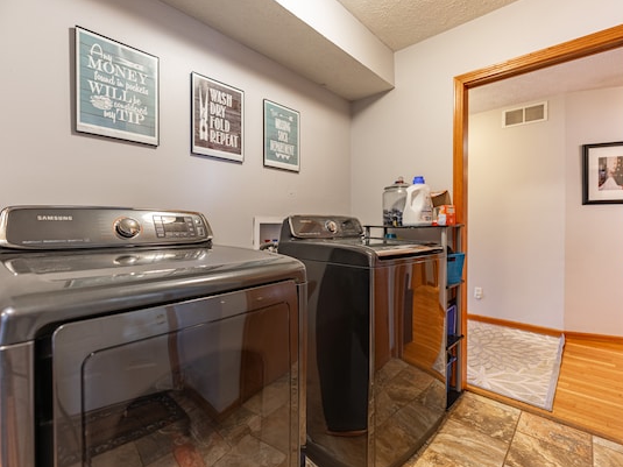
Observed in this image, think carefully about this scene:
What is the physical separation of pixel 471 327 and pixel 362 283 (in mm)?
2894

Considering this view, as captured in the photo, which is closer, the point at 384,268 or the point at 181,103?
the point at 384,268

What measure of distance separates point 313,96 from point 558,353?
10.3ft

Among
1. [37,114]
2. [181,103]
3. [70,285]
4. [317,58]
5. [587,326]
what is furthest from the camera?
[587,326]

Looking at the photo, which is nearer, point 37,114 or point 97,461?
point 97,461

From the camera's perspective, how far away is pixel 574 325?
125 inches

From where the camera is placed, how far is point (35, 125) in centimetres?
116

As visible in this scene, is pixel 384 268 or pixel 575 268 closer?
pixel 384 268

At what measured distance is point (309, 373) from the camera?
1559mm

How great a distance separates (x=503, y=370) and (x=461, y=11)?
2631 millimetres

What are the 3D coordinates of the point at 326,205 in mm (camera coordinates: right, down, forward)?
(119, -220, 2387)

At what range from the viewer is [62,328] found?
1.75ft

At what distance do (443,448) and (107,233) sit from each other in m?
1.87

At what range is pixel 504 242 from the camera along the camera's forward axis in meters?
3.59

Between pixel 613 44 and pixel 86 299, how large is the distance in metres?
2.50

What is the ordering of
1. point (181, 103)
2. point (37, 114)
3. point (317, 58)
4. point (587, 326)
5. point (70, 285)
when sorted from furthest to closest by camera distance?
point (587, 326), point (317, 58), point (181, 103), point (37, 114), point (70, 285)

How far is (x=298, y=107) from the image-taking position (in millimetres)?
2142

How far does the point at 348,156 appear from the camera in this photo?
2.59m

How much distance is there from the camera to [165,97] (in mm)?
1502

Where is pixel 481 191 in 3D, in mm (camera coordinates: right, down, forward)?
(2100, -521, 3749)

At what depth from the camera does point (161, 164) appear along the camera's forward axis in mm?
1499

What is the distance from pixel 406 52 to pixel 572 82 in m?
1.91

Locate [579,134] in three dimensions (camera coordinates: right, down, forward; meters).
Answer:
(2.80, -1.04, 3.15)
